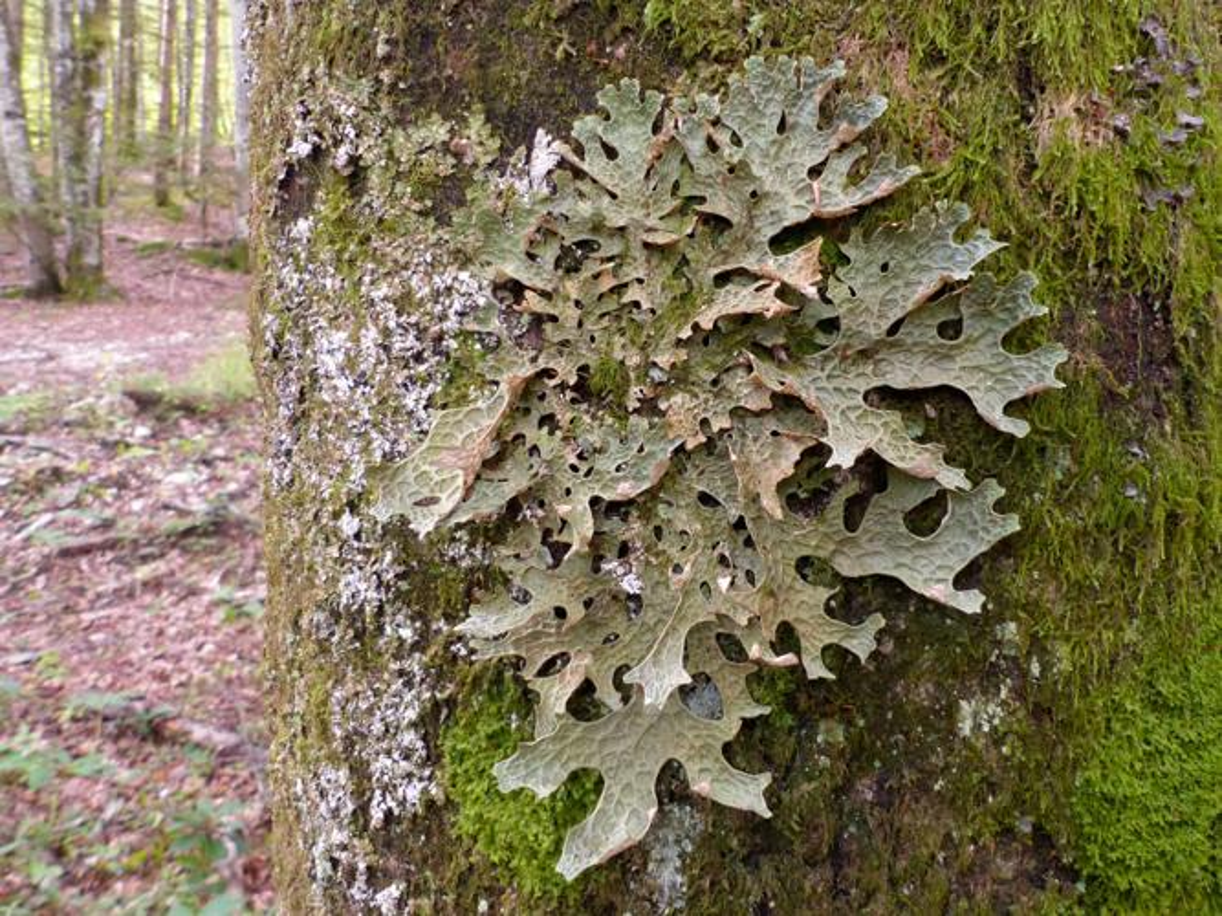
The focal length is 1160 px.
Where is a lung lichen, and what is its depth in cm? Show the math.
Position in the image: (708, 425)
Edges: (559, 865), (829, 68)
Size in the image = √((829 − 559)² + (865 − 68)²) = 841 px
Real size ≈ 26.0 cm
Distance from the camera = focal length × real size ÷ size in the image = 1160 × 26.0 ÷ 841 = 35.9 cm
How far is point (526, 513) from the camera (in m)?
0.374
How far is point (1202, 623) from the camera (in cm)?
36.1
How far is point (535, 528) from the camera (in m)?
0.371
